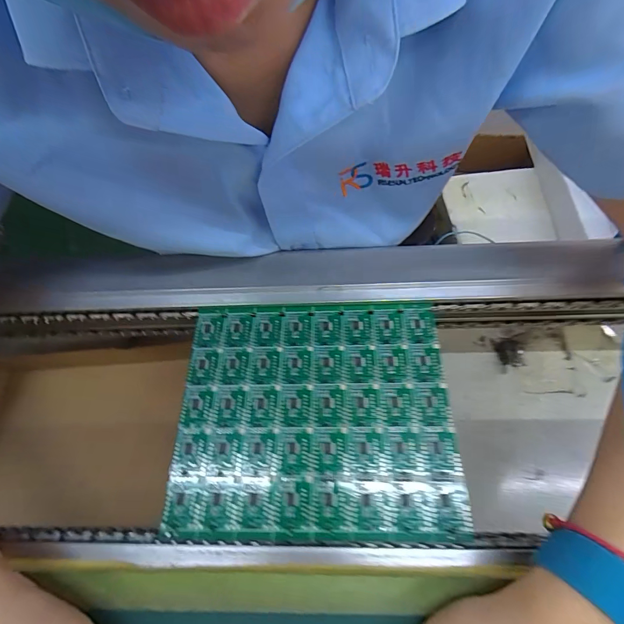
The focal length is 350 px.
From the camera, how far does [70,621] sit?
15.4 cm

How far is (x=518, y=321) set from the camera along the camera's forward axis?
0.924ft

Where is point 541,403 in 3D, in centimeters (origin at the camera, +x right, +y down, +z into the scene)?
(20.9, 8.3, 32.1)

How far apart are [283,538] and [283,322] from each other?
5.29 inches

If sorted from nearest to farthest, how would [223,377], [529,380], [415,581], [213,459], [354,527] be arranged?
1. [415,581]
2. [354,527]
3. [213,459]
4. [223,377]
5. [529,380]

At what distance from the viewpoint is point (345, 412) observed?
22.6 centimetres

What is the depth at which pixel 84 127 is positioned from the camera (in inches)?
7.68

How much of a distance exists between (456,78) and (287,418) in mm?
213

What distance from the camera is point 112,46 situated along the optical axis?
5.93 inches

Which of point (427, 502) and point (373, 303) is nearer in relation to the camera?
point (427, 502)

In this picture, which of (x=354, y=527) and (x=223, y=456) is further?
(x=223, y=456)

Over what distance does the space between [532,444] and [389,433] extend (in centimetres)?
17.0

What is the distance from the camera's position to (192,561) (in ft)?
0.618

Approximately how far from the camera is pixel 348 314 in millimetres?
260

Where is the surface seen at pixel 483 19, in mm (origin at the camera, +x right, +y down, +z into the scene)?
(77, -131, 158)

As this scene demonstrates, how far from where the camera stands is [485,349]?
13.78 inches

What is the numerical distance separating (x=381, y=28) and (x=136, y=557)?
0.951 feet

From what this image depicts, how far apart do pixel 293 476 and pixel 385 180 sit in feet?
0.662

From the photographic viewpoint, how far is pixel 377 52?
15.9 cm

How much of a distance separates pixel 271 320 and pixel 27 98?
182 millimetres

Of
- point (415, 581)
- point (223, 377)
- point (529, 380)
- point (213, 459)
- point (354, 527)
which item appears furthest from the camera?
point (529, 380)

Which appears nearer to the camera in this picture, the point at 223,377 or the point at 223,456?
the point at 223,456

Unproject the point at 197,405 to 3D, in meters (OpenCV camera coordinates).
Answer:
(-0.076, 0.062, 0.234)
